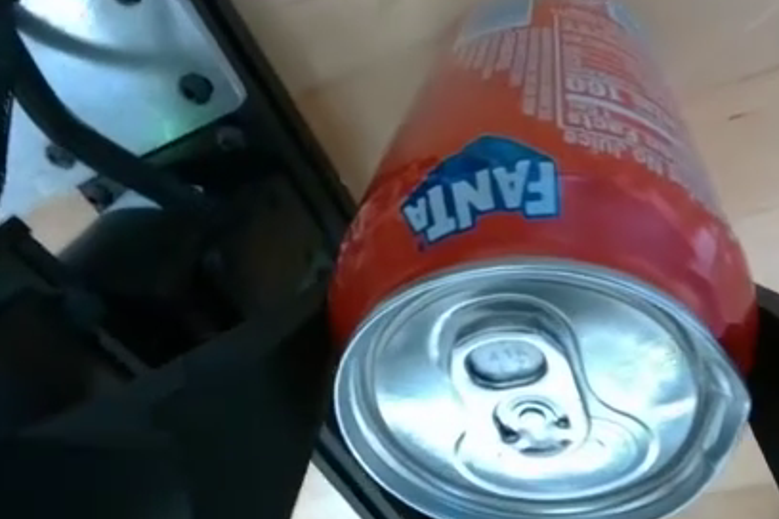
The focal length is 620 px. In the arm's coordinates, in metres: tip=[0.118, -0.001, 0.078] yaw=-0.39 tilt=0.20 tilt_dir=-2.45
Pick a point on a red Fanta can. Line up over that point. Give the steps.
Red Fanta can: at (539, 233)
Going straight down, the gripper lands at: (524, 306)
Gap right in the picture ≈ 0.001 m
Gap up in the picture ≈ 0.029 m
Picture right, in the arm's axes = (cos(yaw), sin(yaw)) = (cos(-0.39), sin(-0.39)) = (0.925, -0.380)
Picture up, in the arm's axes = (-sin(yaw), cos(yaw)) = (0.380, 0.925)
Move = gap right × picture right + gap up × picture up = 0.001 × (0.925, -0.380) + 0.029 × (0.380, 0.925) = (0.012, 0.026) m
Goal = tip + move = (0.118, -0.001) + (0.012, 0.026) = (0.130, 0.025) m
Length of the move = √(0.012² + 0.026²) = 0.029 m
Lined up before moving (within 0.02 m)? 0.029 ≥ 0.02, so no
